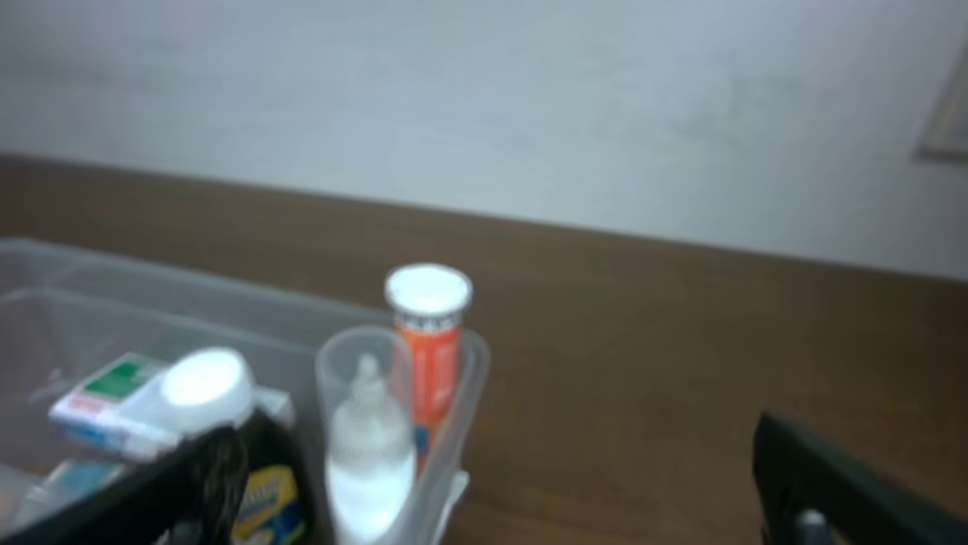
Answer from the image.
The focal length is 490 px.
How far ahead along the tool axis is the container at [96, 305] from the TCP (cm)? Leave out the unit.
20.9
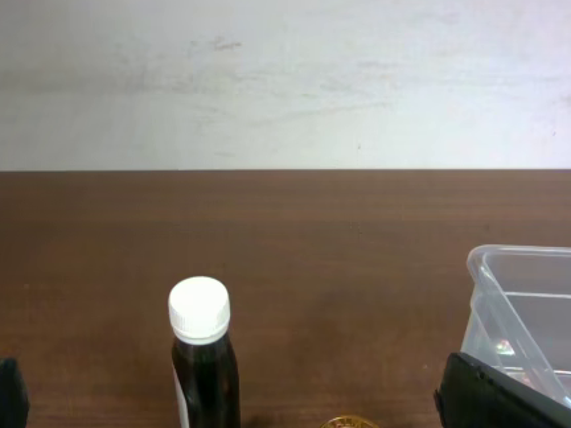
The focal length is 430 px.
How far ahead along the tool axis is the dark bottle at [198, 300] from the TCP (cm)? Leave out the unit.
10.0
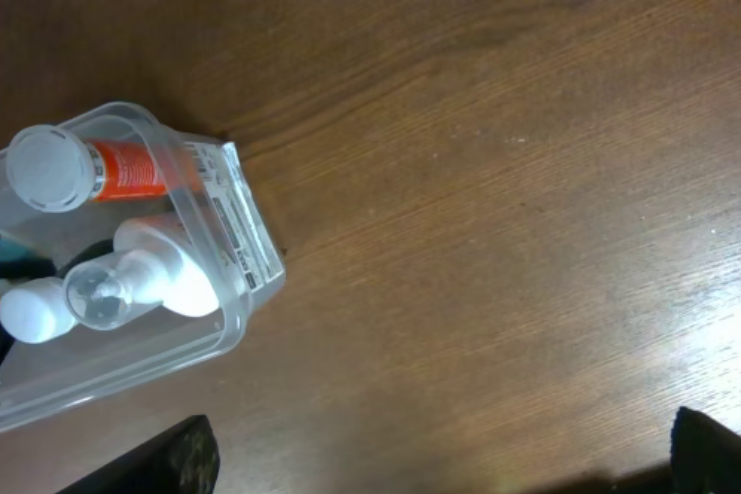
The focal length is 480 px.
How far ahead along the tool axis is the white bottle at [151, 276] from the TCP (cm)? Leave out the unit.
12.5
